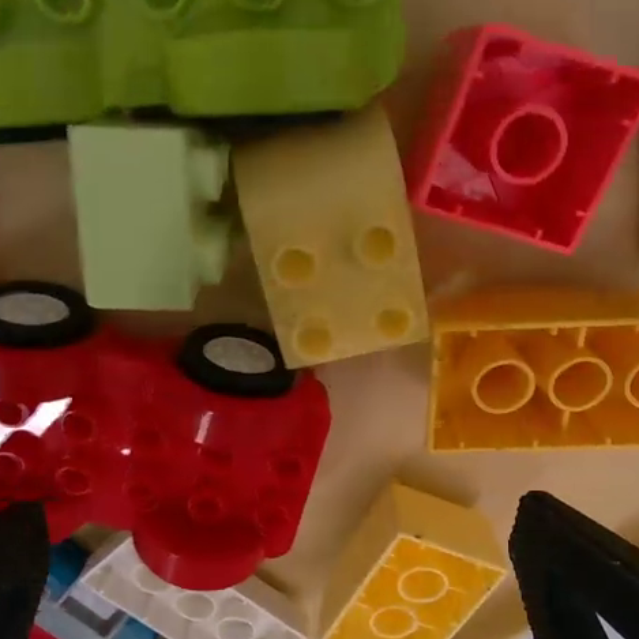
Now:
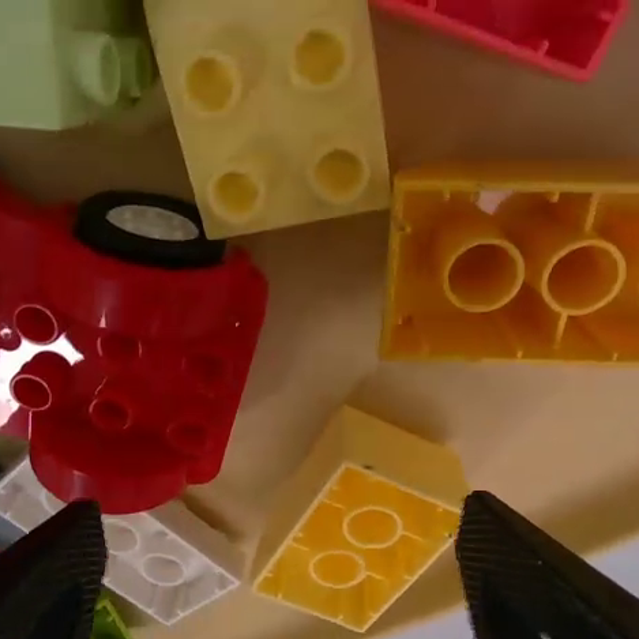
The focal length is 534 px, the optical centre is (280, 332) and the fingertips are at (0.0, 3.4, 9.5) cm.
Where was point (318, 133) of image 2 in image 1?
[375, 296]
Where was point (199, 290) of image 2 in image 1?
[281, 412]
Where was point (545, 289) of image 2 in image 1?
[551, 394]
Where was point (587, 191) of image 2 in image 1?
[577, 326]
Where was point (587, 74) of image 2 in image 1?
[570, 251]
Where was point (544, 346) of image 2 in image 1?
[554, 433]
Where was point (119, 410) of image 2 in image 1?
[213, 505]
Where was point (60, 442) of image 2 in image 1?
[165, 533]
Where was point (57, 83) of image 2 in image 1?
[189, 281]
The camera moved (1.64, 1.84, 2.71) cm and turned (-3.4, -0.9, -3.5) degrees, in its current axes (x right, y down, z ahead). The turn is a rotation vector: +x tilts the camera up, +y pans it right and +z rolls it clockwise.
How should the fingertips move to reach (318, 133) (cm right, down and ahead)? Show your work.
In image 1: (375, 296)
Lens distortion: small
With the camera's turn undone = (375, 296) rotated by (3.4, 0.9, 3.5) degrees = (387, 270)
Disparity in y = 270 - 133 = 137 px
Pixels from centre = 270 - 332 = -62 px
Depth = (focal length * move down - pixels from centre * move ahead) / disparity = (534 * 1.84 - (-62) * 2.71) / 137 = (982.56 - (-168.02)) / 137 = 1150.58 / 137 = 8.4 cm
Right of the camera = (x - centre x) * depth / focal length = (318 - 280) * 8.4 / 534 = 0.6 cm
Down from the camera = (y - centre y) * depth / focal length = (133 - 332) * 8.4 / 534 = -3.1 cm
Offset = (right, down, depth) - fingertips = (0.6, -3.1, 8.4) - (0.0, 3.4, 9.5) = (0.6, -6.5, -1.1) cm
Would closing now pinch that exact spot? no
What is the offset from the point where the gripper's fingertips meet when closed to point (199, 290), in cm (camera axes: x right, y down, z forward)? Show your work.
In image 1: (281, 412)
Lens distortion: small
With the camera's turn undone = (281, 412) rotated by (3.4, 0.9, 3.5) degrees = (285, 380)
Disparity in y = 380 - 290 = 90 px
Pixels from centre = 380 - 332 = 48 px
Depth = (focal length * move down - pixels from centre * move ahead) / disparity = (534 * 1.84 - 48 * 2.71) / 90 = (982.56 - 130.08) / 90 = 852.48 / 90 = 9.5 cm
Right of the camera = (x - centre x) * depth / focal length = (199 - 280) * 9.5 / 534 = -1.4 cm
Down from the camera = (y - centre y) * depth / focal length = (290 - 332) * 9.5 / 534 = -0.7 cm
Offset = (right, down, depth) - fingertips = (-1.4, -0.7, 9.5) - (0.0, 3.4, 9.5) = (-1.4, -4.1, 0.0) cm
Would closing now pinch that exact spot? no
